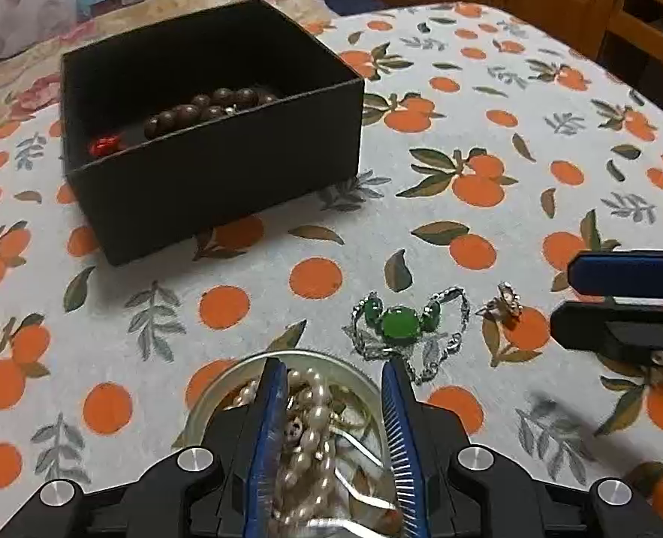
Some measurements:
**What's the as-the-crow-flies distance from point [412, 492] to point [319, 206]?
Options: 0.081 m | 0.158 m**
0.158 m

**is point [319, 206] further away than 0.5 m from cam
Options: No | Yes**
No

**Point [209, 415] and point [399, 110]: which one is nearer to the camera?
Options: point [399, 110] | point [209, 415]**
point [209, 415]

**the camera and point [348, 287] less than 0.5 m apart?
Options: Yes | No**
Yes

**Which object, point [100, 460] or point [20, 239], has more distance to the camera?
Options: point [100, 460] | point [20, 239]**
point [20, 239]

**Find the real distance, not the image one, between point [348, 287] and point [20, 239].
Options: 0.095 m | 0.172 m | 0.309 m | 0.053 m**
0.172 m

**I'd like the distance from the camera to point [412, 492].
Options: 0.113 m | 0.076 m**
0.076 m

